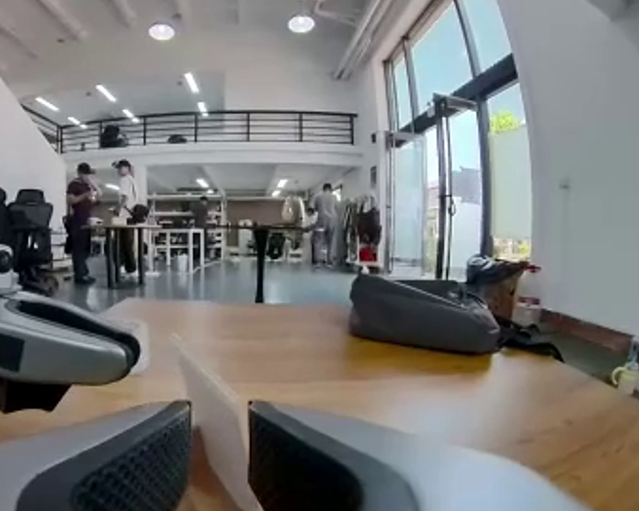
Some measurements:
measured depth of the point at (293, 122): 6.1 meters
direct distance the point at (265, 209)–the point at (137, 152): 3.1 meters
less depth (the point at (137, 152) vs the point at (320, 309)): The point at (320, 309)
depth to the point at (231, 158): 5.8 meters
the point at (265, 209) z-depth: 6.1 meters
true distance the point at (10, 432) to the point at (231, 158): 6.3 meters
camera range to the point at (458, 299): 0.8 meters
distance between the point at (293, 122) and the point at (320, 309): 6.2 meters
